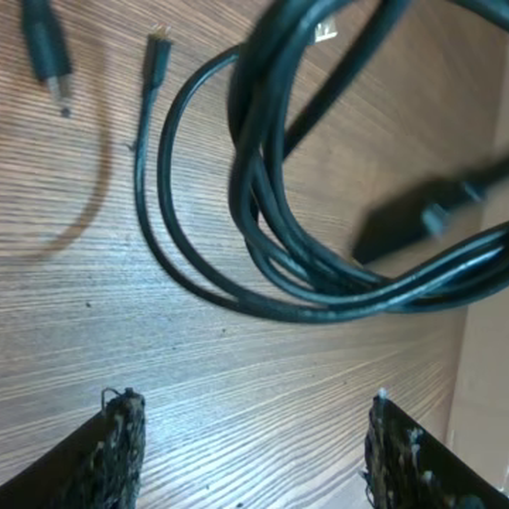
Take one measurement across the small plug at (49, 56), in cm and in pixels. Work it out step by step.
Actual size ~ 1.6 cm
Opposite edges: (32, 62), (67, 52)
Size in pixels = sqrt((67 - 32)**2 + (62 - 52)**2) = 36 px
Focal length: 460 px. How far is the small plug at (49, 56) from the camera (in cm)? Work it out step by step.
Distance = focal length * actual size / size in pixels = 460 * 1.6 / 36 = 20.4 cm
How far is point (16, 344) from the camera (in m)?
0.205
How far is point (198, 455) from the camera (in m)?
0.313
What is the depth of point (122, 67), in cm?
22.6
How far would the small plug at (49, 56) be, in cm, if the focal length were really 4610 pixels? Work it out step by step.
Distance = focal length * actual size / size in pixels = 4610 * 1.6 / 36 = 204.9 cm
